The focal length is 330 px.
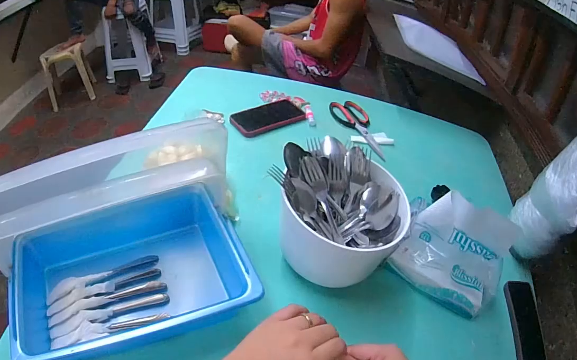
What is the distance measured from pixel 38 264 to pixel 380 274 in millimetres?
511

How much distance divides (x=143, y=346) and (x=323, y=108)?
64.9cm

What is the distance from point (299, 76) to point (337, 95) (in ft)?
1.92

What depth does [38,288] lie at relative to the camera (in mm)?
329

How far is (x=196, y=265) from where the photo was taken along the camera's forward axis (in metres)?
0.45

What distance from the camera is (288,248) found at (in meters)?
0.45

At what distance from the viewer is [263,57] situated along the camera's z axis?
1381 millimetres

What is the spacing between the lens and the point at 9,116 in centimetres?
166.5

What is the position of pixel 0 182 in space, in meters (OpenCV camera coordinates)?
(-0.268, -0.010, 0.221)

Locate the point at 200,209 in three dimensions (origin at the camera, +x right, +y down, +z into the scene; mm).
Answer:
(-125, 41, 452)

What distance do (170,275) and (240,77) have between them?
0.60m

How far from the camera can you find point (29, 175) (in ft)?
0.77

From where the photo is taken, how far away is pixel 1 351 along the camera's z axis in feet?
0.86

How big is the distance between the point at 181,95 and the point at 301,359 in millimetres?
692

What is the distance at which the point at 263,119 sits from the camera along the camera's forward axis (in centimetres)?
72.0

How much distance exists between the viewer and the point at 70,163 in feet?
0.84

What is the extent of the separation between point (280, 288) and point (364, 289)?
0.13 meters

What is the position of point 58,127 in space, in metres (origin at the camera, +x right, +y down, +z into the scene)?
(-1.492, -0.419, 1.770)
